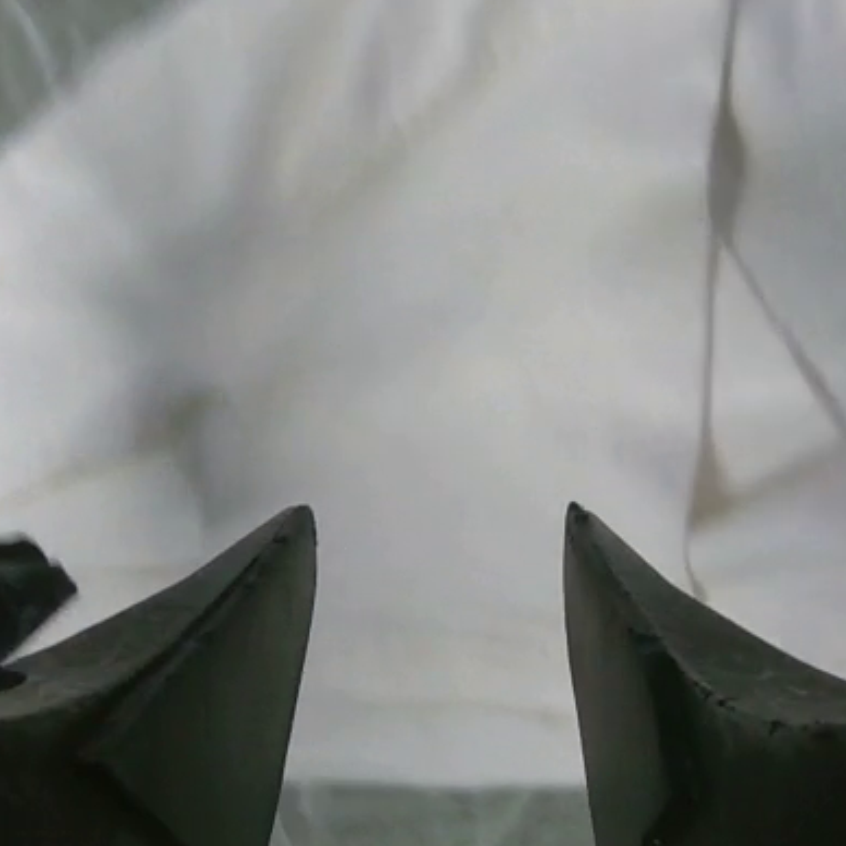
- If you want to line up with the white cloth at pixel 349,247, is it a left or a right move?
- left
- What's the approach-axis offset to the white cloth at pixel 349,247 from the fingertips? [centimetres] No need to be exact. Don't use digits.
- thirteen centimetres
